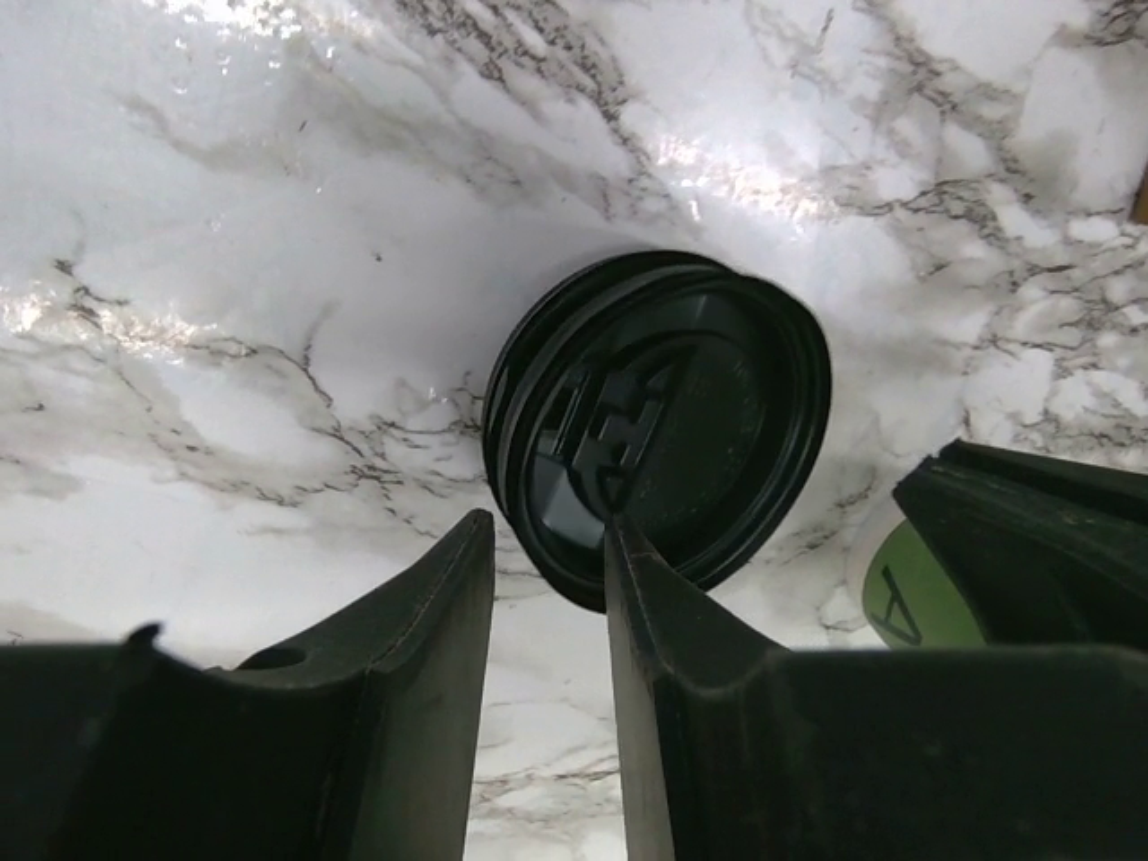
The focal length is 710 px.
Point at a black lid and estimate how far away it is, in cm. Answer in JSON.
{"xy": [659, 390], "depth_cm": 17.5}
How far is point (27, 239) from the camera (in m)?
0.150
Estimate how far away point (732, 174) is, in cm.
19.1
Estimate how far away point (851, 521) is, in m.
0.260
